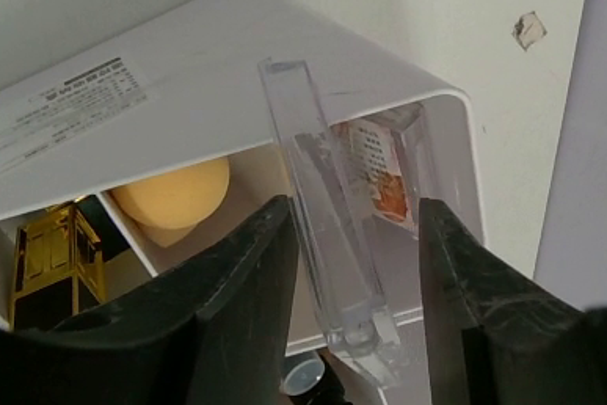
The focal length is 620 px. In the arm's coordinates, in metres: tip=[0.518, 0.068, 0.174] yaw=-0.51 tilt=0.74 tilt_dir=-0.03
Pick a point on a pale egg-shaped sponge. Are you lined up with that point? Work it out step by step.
Pale egg-shaped sponge: pixel (176, 198)
Where the gripper would land if it went straight down: (288, 154)
Error right in the picture ~ -0.021 m
Error up in the picture ~ -0.030 m
Picture right, in the arm's axes = (cos(yaw), sin(yaw)) = (cos(-0.51), sin(-0.51)) = (0.873, -0.488)
Picture up, in the arm's axes = (-sin(yaw), cos(yaw)) = (0.488, 0.873)
Move = error right * picture right + error up * picture up = -0.021 * (0.873, -0.488) + (-0.030) * (0.488, 0.873) = (-0.033, -0.016) m
Goal = tip + move = (0.518, 0.068) + (-0.033, -0.016) = (0.485, 0.052) m
Length of the move = sqrt((-0.033)**2 + (-0.016)**2) = 0.037 m
Lined up (within 0.02 m)? 0.037 >= 0.02, so no
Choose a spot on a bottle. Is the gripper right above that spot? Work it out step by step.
Bottle: pixel (312, 385)
Where the gripper would land if it went straight down: (288, 154)
Error right in the picture ~ 0.010 m
Error up in the picture ~ -0.130 m
Picture right, in the arm's axes = (cos(yaw), sin(yaw)) = (cos(-0.51), sin(-0.51)) = (0.873, -0.488)
Picture up, in the arm's axes = (-sin(yaw), cos(yaw)) = (0.488, 0.873)
Move = error right * picture right + error up * picture up = 0.010 * (0.873, -0.488) + (-0.130) * (0.488, 0.873) = (-0.055, -0.118) m
Goal = tip + move = (0.518, 0.068) + (-0.055, -0.118) = (0.463, -0.050) m
Length of the move = sqrt((-0.055)**2 + (-0.118)**2) = 0.130 m
Lined up (within 0.02 m)? 0.130 >= 0.02, so no
